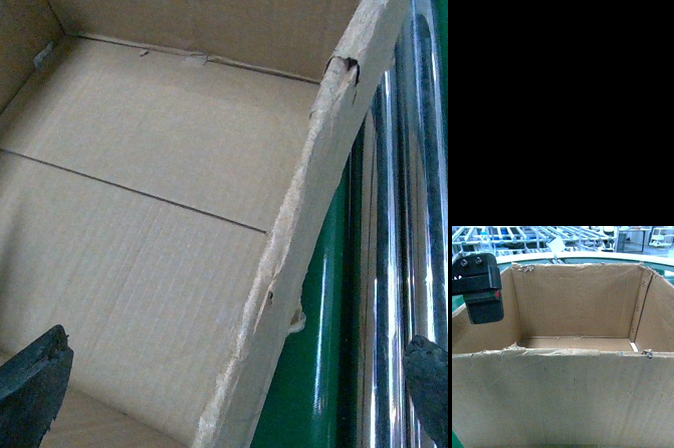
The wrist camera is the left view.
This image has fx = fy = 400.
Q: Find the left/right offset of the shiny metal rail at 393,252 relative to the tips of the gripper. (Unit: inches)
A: Roughly 5.2 inches to the right for the shiny metal rail at 393,252.
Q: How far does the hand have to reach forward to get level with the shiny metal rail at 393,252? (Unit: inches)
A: Around 7.2 inches forward.
